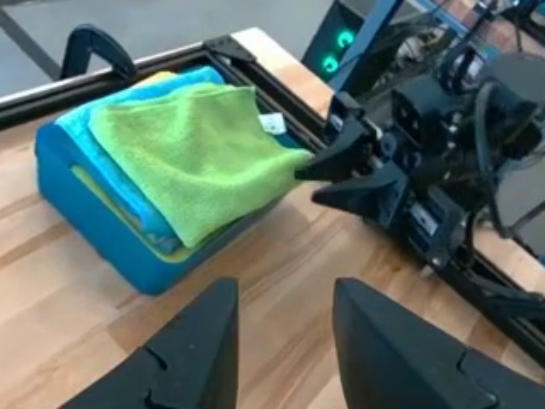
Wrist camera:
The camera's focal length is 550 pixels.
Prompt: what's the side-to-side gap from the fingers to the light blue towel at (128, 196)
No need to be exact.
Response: 0.11m left.

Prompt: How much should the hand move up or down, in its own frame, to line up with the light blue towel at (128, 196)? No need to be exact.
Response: 0.10m down.

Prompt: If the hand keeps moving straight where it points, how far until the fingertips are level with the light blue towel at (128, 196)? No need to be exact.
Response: 0.36m.

